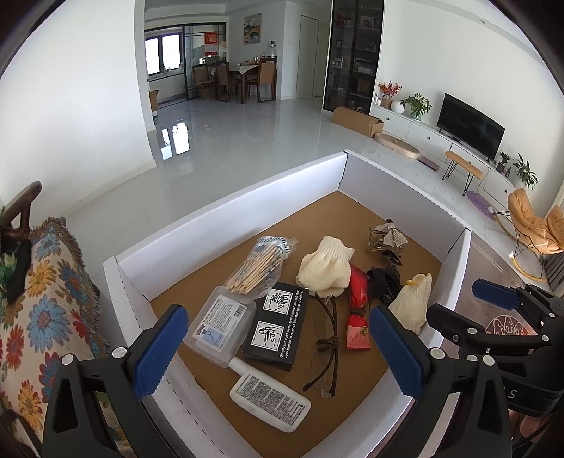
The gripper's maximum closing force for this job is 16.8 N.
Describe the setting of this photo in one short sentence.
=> It is a home interior with a living area and a dining area further back.
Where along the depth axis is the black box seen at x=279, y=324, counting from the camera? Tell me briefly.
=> It's about 19.5cm away.
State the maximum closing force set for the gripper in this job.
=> The maximum closing force is 16.8 N.
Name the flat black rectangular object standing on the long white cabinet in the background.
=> A television
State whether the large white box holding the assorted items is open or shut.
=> Open at the top
